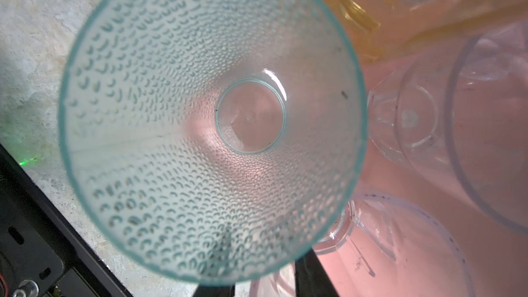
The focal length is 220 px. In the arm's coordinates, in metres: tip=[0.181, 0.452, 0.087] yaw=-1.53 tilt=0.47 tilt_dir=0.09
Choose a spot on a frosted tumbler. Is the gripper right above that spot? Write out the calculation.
Frosted tumbler: at (212, 110)
Spot straight below the gripper: (263, 191)
Gap right in the image ~ -0.038 m
Gap up in the image ~ 0.060 m
Image right, in the arm's axes = (cos(yaw), sin(yaw)) = (cos(-1.53), sin(-1.53)) = (0.041, -0.999)
Image up, in the arm's axes = (-sin(yaw), cos(yaw)) = (0.999, 0.041)
Move = gap right * image right + gap up * image up = -0.038 * (0.041, -0.999) + 0.060 * (0.999, 0.041) = (0.058, 0.040) m
Goal = tip + move = (0.181, 0.452) + (0.058, 0.040) = (0.239, 0.492) m
Length of the move = sqrt(0.058**2 + 0.040**2) = 0.070 m
Lined up (within 0.02 m)? 0.070 >= 0.02, so no
